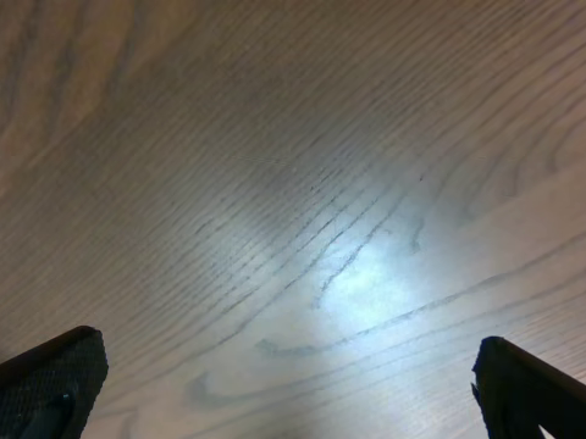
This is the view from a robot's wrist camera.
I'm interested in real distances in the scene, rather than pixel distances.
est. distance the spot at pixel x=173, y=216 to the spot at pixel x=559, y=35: 222 mm
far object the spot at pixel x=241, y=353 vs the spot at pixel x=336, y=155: the spot at pixel x=241, y=353
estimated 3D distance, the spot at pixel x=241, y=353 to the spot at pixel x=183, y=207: 119 mm
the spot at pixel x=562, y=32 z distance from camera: 190 mm
